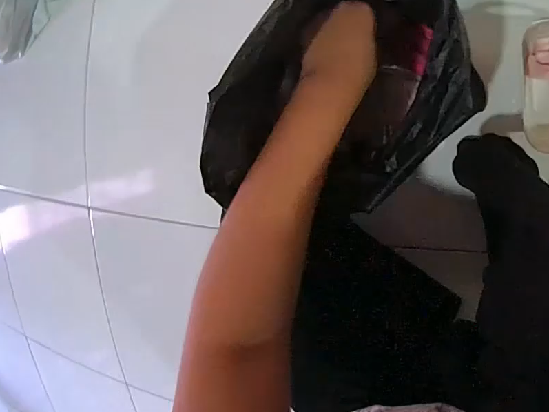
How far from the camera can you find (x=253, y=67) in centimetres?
30.8

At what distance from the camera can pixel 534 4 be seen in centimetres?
44.5

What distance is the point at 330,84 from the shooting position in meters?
0.34

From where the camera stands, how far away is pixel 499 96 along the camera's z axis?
48.5 centimetres

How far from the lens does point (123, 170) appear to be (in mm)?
754

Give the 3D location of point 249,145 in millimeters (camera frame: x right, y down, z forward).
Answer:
(-21, -47, 343)

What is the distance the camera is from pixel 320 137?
0.33m

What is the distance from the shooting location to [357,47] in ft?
1.14

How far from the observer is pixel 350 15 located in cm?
34.5

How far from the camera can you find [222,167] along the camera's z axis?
0.34m
